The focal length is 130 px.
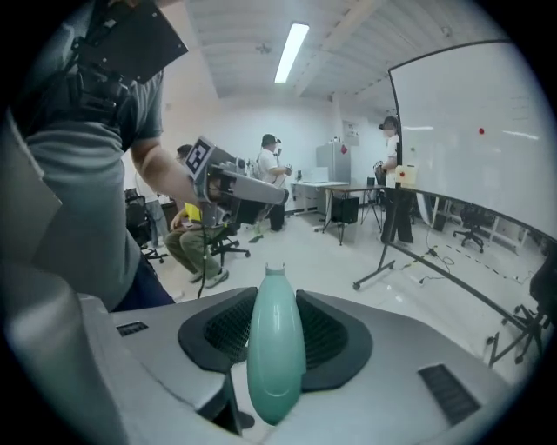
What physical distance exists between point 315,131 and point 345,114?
1133 mm

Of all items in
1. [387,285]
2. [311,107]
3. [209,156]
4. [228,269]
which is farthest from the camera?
[311,107]

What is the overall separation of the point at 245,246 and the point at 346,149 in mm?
3239

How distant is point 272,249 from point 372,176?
13.621ft

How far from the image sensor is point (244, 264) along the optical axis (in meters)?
1.79

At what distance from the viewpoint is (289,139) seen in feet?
10.28

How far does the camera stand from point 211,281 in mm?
1403

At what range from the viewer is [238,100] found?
2.62 meters

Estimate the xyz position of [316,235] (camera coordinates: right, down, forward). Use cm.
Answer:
(76.6, 28.6, 239.8)

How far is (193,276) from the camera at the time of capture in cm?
149.7

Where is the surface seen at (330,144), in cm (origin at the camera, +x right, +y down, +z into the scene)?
(128.7, -179.0, 271.6)

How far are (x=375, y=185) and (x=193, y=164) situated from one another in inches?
107.77

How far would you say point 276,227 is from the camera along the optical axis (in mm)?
2828

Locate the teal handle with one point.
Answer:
(276, 348)

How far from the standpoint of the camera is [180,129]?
257.1cm

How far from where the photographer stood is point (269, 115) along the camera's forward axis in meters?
2.87

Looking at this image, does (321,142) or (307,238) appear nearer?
(307,238)

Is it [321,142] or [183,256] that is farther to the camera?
[321,142]
